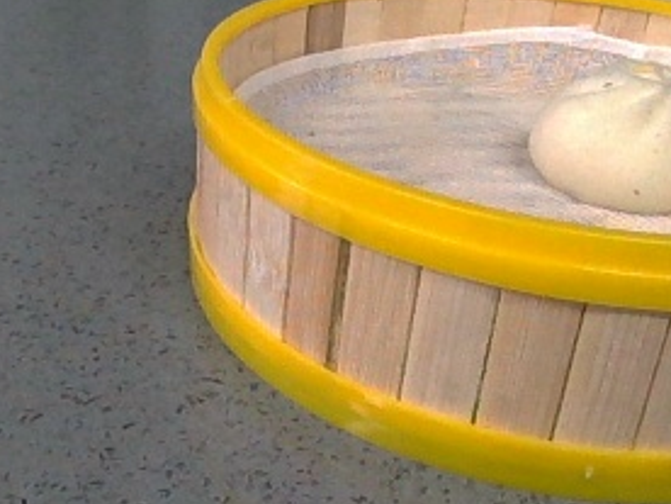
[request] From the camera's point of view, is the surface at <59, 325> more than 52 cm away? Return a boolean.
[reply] False
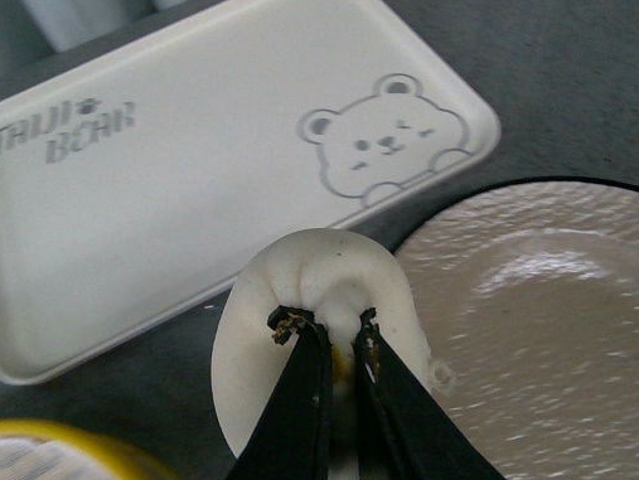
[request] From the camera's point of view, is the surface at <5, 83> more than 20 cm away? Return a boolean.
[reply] True
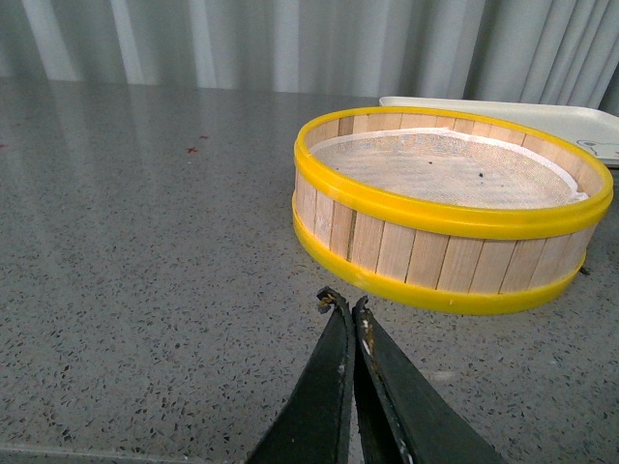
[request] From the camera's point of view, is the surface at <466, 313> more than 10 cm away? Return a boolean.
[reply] True
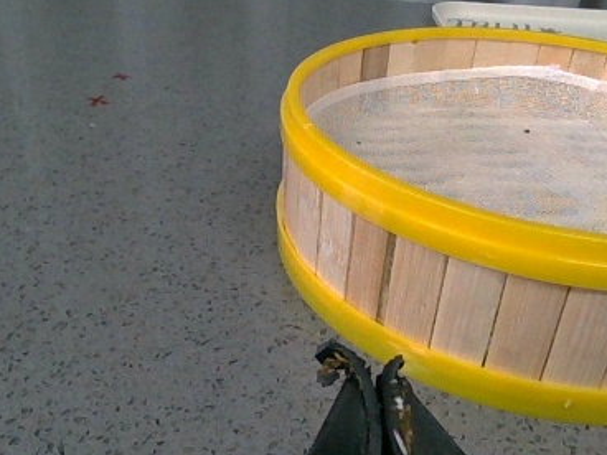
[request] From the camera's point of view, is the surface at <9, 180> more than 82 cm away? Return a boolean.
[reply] False
